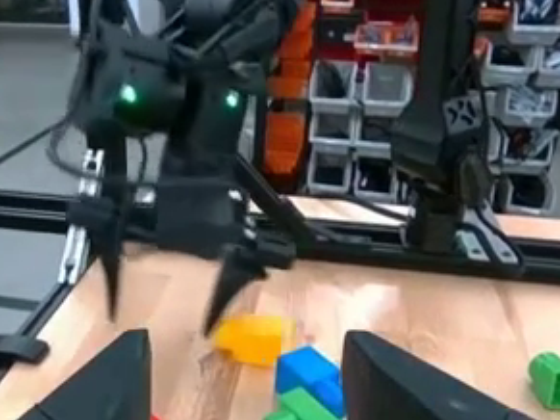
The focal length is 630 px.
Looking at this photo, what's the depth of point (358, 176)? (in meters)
2.452
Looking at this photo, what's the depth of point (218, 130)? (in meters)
0.449
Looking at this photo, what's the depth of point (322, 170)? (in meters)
2.496
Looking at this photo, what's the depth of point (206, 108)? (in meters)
0.443
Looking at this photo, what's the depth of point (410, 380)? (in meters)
0.085
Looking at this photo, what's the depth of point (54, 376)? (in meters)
0.471
